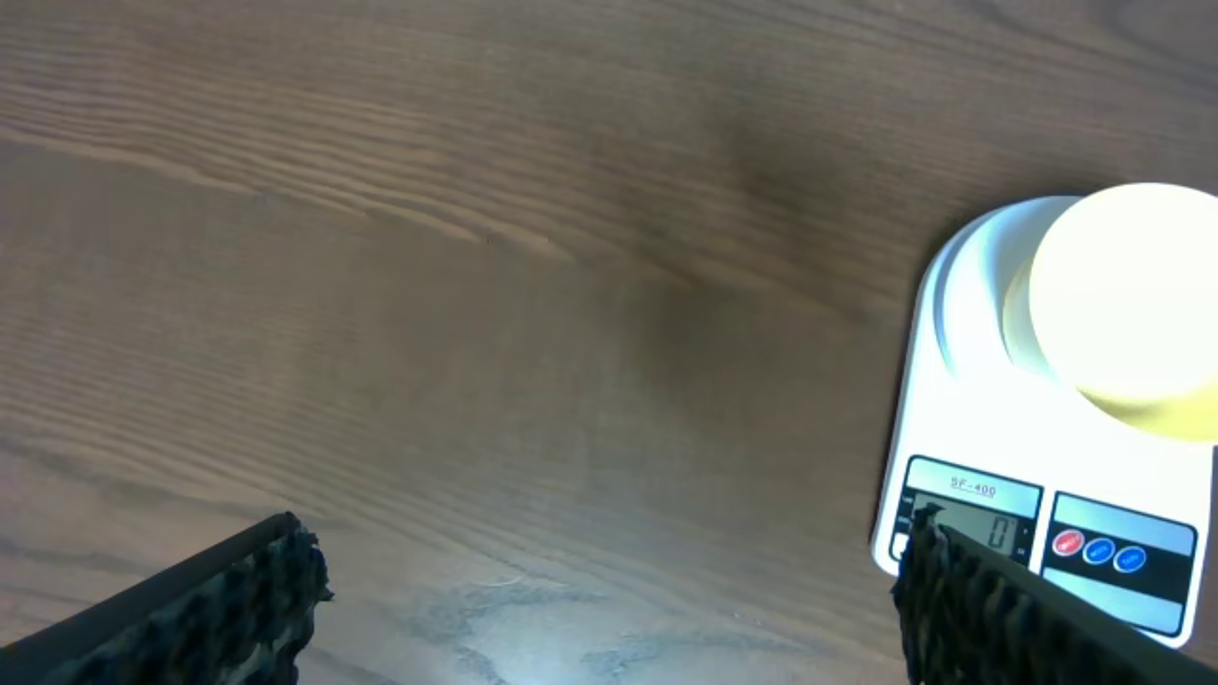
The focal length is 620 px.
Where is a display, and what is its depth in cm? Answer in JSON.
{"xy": [982, 524], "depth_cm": 31.2}
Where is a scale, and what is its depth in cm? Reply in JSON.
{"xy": [1068, 488], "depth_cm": 31.0}
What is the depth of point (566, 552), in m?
0.337
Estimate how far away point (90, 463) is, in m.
0.365
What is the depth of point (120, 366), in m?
0.379
